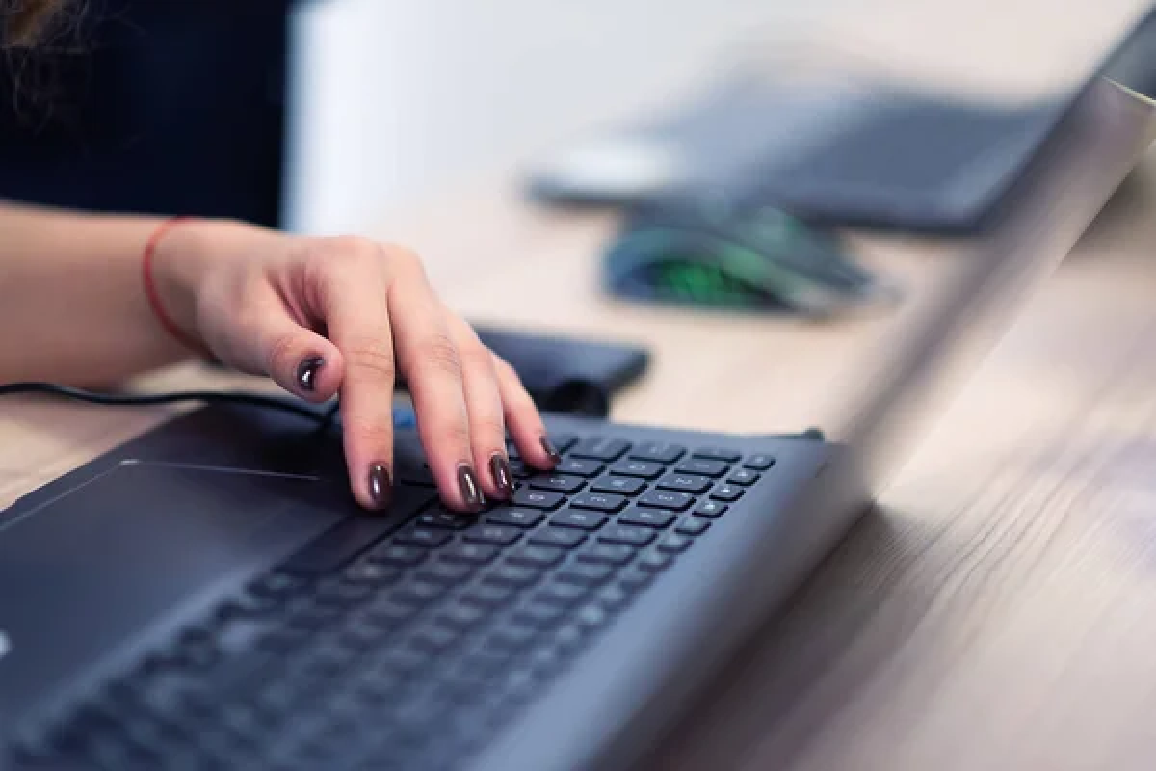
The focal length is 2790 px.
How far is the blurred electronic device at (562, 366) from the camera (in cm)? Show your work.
Opposite edges: (479, 336), (650, 359)
Real size ≈ 6.0 cm
Size in pixels = √((650 − 479)² + (359 − 336)²) = 173 px
Distance from the camera = focal length × real size / size in pixels = 2790 × 6.0 / 173 = 96.8 cm
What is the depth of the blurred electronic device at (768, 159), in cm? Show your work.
Opposite edges: (532, 192), (1070, 96)
Real size ≈ 24.4 cm
Size in pixels = √((1070 − 532)² + (192 − 96)²) = 546 px
Distance from the camera = focal length × real size / size in pixels = 2790 × 24.4 / 546 = 124.7 cm
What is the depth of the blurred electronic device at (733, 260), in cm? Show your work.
Opposite edges: (602, 261), (899, 293)
Real size ≈ 11.7 cm
Size in pixels = √((899 − 602)² + (293 − 261)²) = 299 px
Distance from the camera = focal length × real size / size in pixels = 2790 × 11.7 / 299 = 109.2 cm
